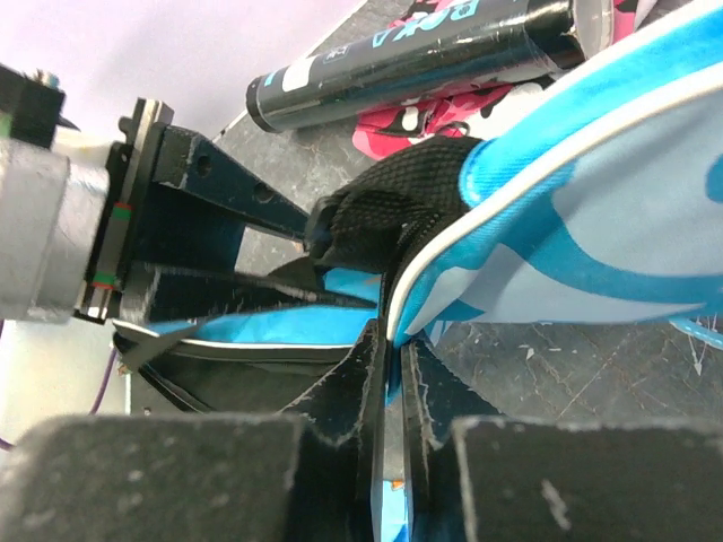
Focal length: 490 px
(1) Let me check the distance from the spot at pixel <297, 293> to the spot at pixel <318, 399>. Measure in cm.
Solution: Straight line: 14.0 cm.
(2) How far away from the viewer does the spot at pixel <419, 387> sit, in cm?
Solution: 9.0 cm or so.
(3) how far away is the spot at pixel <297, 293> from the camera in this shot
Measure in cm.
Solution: Estimated at 22.2 cm.
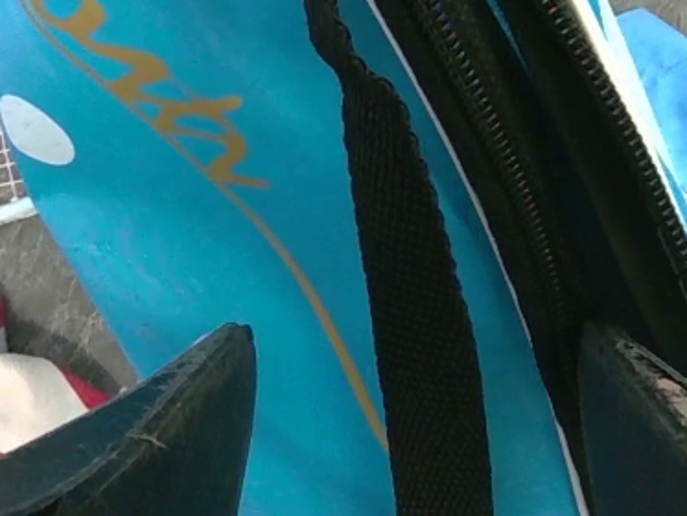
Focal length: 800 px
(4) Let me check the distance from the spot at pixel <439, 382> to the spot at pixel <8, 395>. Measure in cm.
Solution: Straight line: 22.6 cm.
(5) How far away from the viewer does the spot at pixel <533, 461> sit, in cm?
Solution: 13.9 cm or so.
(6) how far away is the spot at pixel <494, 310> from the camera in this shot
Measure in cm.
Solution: Estimated at 13.2 cm.
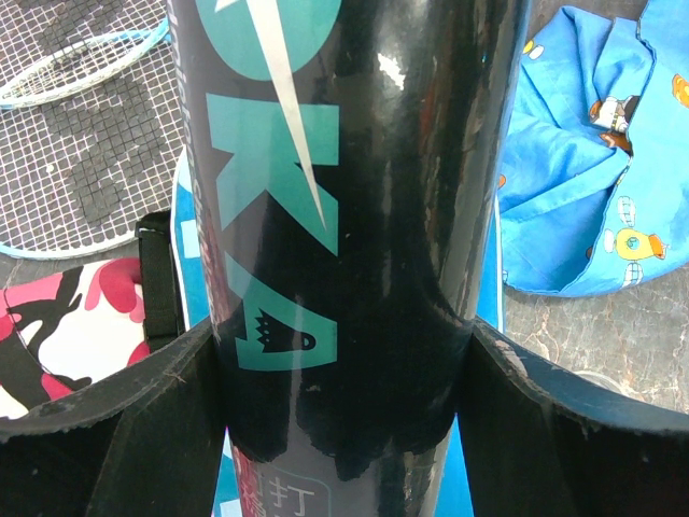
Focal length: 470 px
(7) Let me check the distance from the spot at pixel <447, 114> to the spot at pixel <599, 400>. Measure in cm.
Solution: Straight line: 5.4 cm.
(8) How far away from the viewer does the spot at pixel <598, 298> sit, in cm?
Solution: 34.5 cm or so.
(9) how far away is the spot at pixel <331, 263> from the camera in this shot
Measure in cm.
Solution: Estimated at 8.4 cm.
